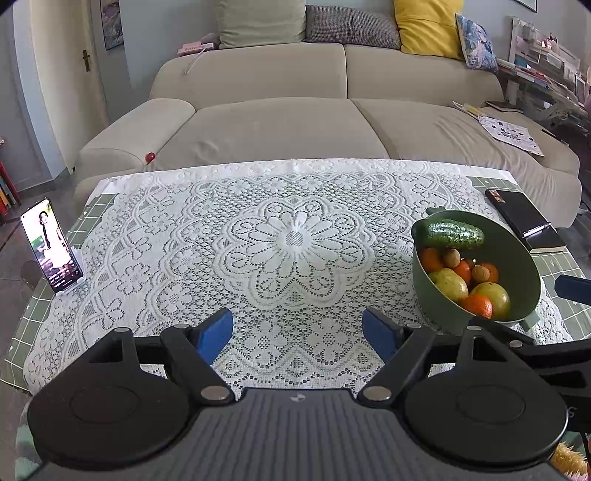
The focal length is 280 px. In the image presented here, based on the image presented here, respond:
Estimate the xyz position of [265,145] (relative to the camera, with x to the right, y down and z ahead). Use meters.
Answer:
(-0.088, -0.284, 0.731)

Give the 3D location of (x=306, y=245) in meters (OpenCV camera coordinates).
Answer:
(0.015, -0.003, 0.436)

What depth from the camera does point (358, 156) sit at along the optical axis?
2.285 ft

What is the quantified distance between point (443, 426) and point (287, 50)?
141.4 centimetres

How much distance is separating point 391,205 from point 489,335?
1.516 ft

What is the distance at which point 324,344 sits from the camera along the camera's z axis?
0.314m

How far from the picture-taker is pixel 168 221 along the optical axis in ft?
1.633

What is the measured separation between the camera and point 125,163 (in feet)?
2.407

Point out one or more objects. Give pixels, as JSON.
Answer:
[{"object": "phone", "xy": [50, 245]}, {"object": "lace cloth", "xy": [295, 236]}]

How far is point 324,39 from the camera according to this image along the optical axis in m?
1.071

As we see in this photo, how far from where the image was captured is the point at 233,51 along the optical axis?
1.067m

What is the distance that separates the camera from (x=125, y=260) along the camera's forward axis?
0.421m

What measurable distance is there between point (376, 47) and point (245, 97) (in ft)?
2.338

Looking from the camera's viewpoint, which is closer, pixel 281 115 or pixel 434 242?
pixel 434 242

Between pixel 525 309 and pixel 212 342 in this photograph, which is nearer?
pixel 212 342

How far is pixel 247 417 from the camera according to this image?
0.175 feet

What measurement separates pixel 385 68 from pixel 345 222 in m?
1.093

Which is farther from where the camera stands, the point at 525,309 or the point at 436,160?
the point at 436,160
